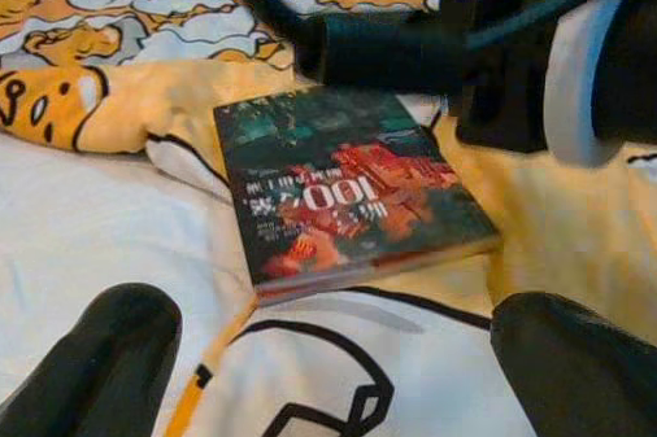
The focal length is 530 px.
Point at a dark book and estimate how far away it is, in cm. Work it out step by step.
Position in the image: (353, 188)
Opposite edges: (234, 206), (443, 157)
Span in the image = sqrt((443 - 234)^2 + (206 - 157)^2) = 215 px
True span: about 13.9 cm
Distance = focal length * true span / span in the image = 530 * 13.9 / 215 = 34.3 cm
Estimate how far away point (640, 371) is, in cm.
7.0
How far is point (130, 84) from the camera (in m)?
0.428
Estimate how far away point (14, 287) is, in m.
0.315
